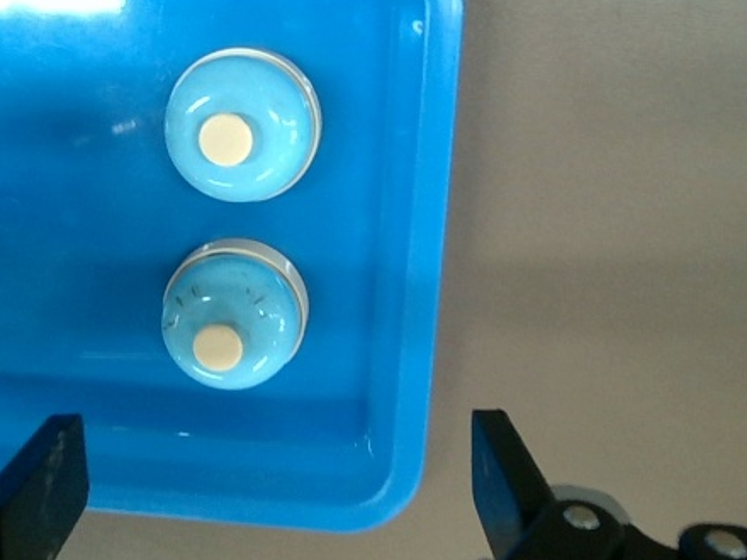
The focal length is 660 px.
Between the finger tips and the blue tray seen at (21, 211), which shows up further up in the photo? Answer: The blue tray seen at (21, 211)
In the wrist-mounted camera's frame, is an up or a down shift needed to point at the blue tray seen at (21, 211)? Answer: Up
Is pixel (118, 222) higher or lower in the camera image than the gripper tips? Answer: Higher
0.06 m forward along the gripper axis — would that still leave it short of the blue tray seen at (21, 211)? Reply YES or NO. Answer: YES
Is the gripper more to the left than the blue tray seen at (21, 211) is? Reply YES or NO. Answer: NO
